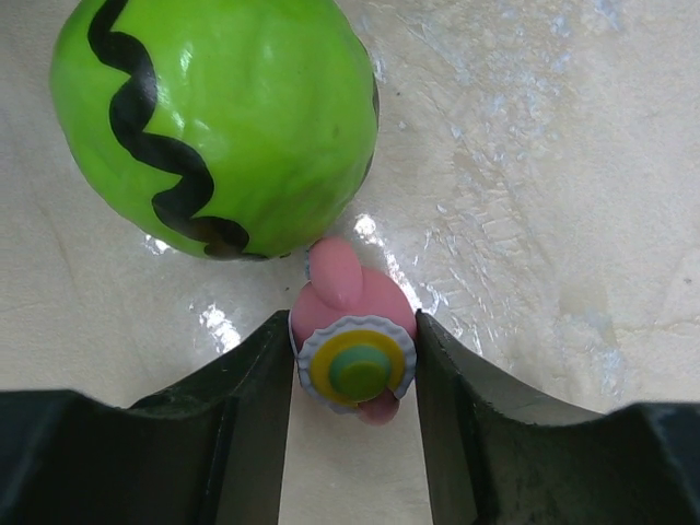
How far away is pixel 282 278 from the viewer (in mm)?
168

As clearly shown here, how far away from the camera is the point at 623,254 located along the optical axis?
180 millimetres

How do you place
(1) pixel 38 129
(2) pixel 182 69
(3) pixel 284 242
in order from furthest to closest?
(1) pixel 38 129 > (3) pixel 284 242 > (2) pixel 182 69

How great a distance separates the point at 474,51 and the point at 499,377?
133 mm

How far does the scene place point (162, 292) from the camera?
0.538 feet

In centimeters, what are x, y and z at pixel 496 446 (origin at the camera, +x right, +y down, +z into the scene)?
(1.9, 2.5, 6.0)

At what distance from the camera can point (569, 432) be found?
4.4cm

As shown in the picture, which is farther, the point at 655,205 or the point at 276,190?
the point at 655,205

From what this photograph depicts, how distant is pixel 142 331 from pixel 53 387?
0.133 ft

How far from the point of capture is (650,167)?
17.7 centimetres

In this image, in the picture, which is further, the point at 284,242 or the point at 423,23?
the point at 423,23

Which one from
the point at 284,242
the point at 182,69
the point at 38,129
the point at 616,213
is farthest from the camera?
the point at 616,213

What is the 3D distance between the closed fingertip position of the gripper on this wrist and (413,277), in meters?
0.04

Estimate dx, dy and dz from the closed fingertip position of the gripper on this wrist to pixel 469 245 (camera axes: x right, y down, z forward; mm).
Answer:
(46, -27, 24)

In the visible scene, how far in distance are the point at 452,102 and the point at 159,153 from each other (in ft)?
0.39

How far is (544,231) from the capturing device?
0.18m

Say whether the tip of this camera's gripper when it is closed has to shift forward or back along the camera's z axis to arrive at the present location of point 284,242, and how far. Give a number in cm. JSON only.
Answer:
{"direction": "back", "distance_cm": 3.4}

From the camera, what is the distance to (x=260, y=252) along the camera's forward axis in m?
0.11

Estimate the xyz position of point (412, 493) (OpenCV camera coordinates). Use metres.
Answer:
(0.023, 0.095, 0.182)

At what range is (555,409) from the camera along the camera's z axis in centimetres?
6.8

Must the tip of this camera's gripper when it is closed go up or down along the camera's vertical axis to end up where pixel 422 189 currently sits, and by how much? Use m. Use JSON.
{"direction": "up", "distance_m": 0.049}

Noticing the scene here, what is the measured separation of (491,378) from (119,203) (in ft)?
0.30

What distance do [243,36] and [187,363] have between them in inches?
4.95

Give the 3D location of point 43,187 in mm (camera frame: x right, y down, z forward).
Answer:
(-116, -30, 156)

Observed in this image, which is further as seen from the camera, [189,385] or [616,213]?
[616,213]

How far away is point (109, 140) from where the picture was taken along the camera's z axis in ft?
0.29

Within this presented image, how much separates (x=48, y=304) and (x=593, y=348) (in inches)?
8.64
